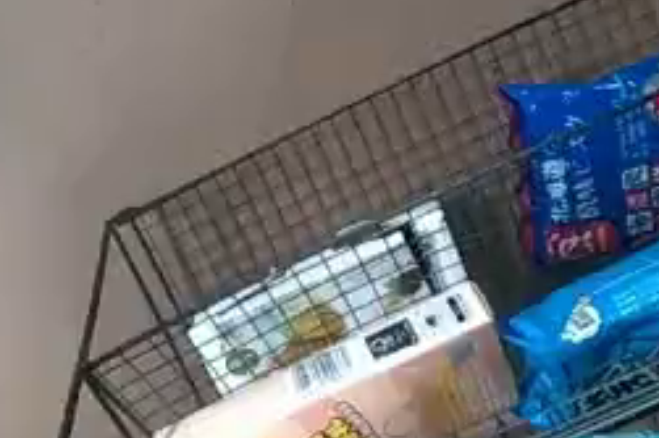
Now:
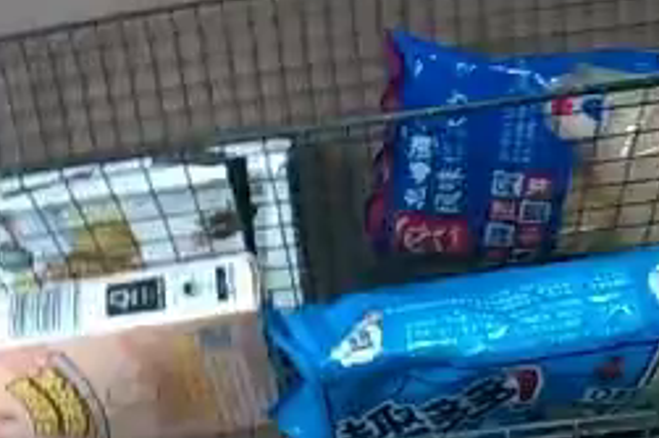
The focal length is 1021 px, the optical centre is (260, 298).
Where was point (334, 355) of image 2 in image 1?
[564, 337]
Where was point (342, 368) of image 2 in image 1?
[575, 345]
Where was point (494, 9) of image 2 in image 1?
[574, 43]
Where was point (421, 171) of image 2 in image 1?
[558, 190]
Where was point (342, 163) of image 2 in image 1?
[484, 207]
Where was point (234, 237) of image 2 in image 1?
[421, 289]
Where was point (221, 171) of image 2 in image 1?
[394, 238]
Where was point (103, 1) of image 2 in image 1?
[250, 135]
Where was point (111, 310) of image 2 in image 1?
[376, 355]
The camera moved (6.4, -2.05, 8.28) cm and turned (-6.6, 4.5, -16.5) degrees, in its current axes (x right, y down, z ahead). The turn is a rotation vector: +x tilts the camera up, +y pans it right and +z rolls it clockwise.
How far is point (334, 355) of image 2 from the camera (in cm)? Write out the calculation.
Match in image 1: (564, 337)
Lens distortion: small
Without the rotation = (564, 337) rotated by (6.6, -4.5, 16.5) degrees = (473, 293)
Shift in x = 473 - 334 = 139 px
Pixels from centre = 473 - 260 = 213 px
Depth = (focal length × move right - pixels from centre × move ahead) / shift = (1021 × 6.4 - 213 × 8.28) / 139 = (6534.4 - 1763.64) / 139 = 4770.76 / 139 = 34.3 cm
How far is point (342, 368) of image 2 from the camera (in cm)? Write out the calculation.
Match in image 1: (575, 345)
Lens distortion: small
Without the rotation = (575, 345) rotated by (6.6, -4.5, 16.5) degrees = (480, 303)
Shift in x = 480 - 342 = 138 px
Pixels from centre = 480 - 260 = 220 px
Depth = (focal length × move right - pixels from centre × move ahead) / shift = (1021 × 6.4 - 220 × 8.28) / 138 = (6534.4 - 1821.6) / 138 = 4712.8 / 138 = 34.2 cm
